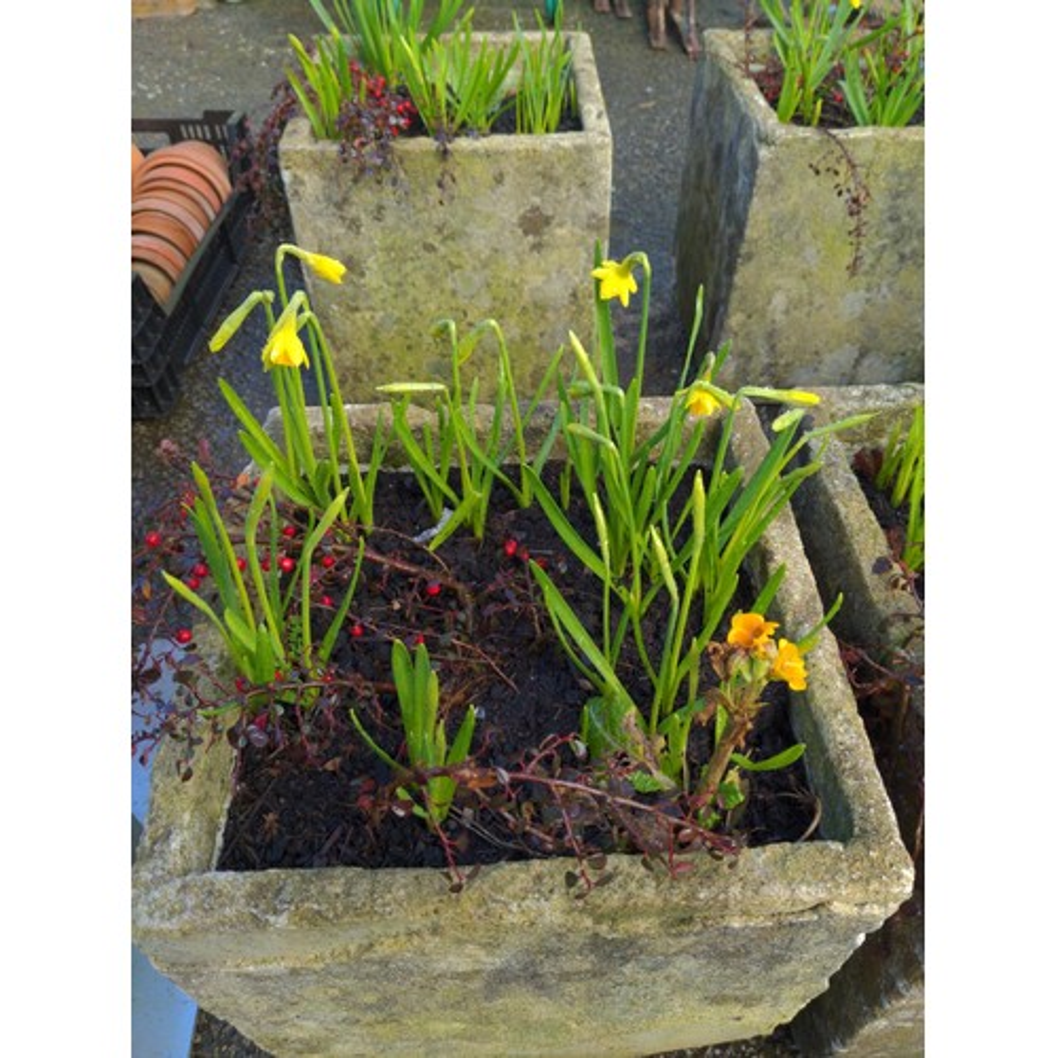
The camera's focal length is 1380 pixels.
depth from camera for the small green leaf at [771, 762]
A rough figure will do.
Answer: 93 centimetres
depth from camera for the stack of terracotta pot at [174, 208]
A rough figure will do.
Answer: 163 centimetres
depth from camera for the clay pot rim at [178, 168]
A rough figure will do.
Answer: 169 centimetres
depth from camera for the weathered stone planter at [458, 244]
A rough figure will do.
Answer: 135 centimetres
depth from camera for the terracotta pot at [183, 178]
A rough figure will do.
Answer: 168 centimetres
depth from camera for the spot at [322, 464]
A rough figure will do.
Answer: 105 centimetres
